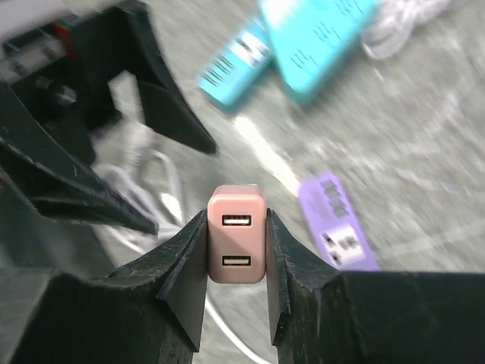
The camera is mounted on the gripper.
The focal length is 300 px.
Q1. If the picture were flipped upside down, would the adapter @ (239, 64) be below the white plug @ (342, 244)?
A1. yes

Q2. To put a marker next to the adapter @ (239, 64) on the side nearest the purple power strip @ (332, 221), should it go on the right or left of the adapter @ (239, 64) in the photo?
A2. right

Q3. If the image's left-right axis were kept as is, which side of the adapter @ (239, 64) would the white plug @ (342, 244) be on: left or right?
A3. right

Q4. For a person standing where the camera is and facing the same way, which hand, right or left, is farther from the purple power strip @ (332, 221)?
A4. left

